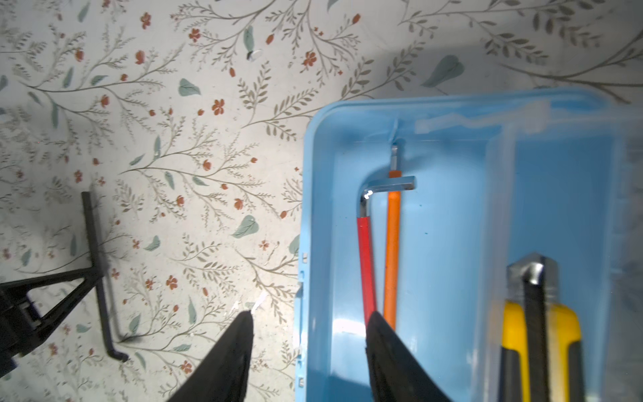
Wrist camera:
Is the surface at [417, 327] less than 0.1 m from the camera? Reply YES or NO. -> NO.
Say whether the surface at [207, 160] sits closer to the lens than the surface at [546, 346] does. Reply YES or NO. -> NO.
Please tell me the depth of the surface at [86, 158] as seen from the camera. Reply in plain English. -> 0.302 m from the camera.
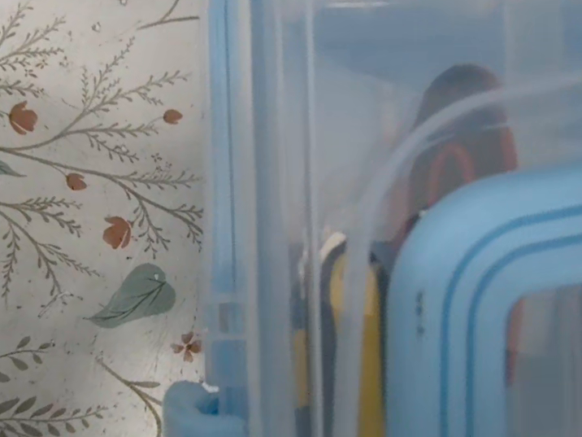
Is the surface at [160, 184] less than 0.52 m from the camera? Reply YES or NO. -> YES.
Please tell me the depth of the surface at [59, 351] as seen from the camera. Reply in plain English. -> 0.197 m from the camera.
